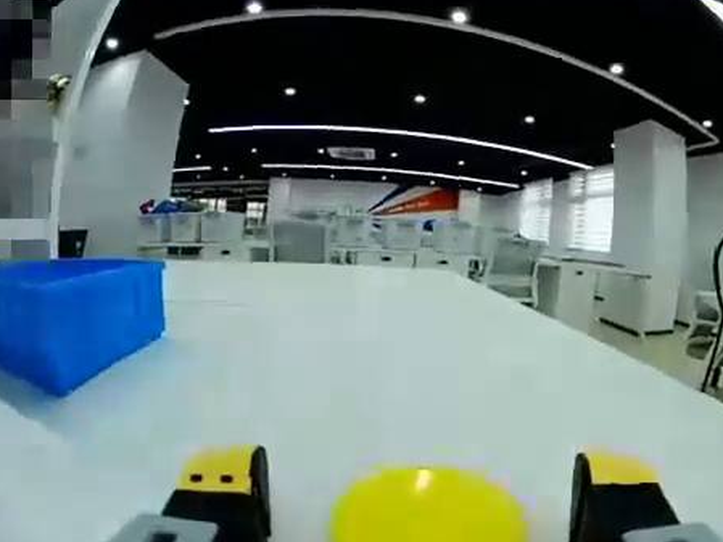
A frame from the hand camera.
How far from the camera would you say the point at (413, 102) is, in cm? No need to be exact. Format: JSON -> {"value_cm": 418}
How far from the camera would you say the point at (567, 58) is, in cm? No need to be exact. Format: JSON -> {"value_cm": 222}
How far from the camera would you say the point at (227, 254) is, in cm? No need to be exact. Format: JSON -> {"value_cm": 241}
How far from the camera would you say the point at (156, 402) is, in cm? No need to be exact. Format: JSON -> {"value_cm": 18}
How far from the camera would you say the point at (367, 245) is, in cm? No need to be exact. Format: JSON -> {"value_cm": 243}
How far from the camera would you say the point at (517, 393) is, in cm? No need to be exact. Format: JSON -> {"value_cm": 21}
